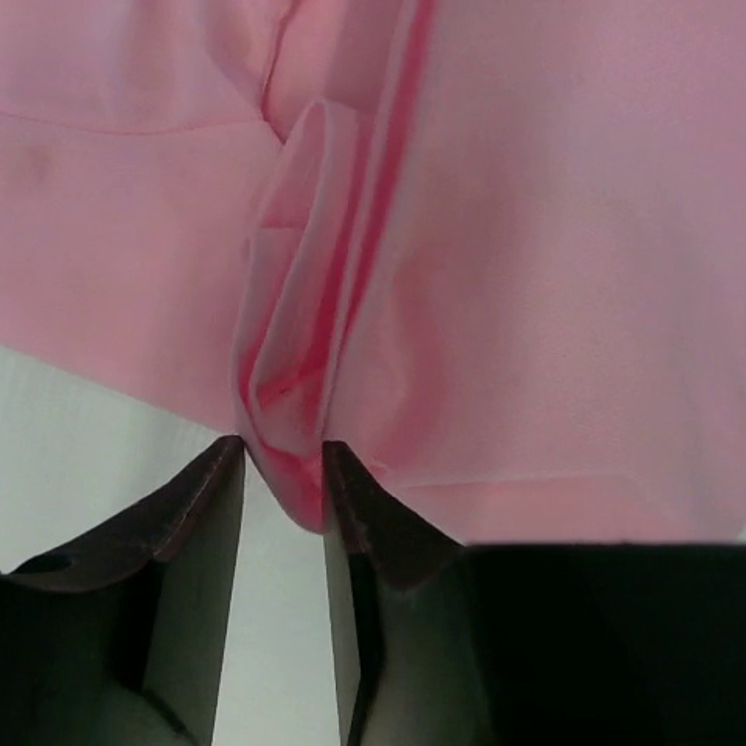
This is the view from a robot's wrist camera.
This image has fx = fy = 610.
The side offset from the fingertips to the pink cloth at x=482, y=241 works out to 6.0 cm right.
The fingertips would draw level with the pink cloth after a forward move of 7.1 cm.
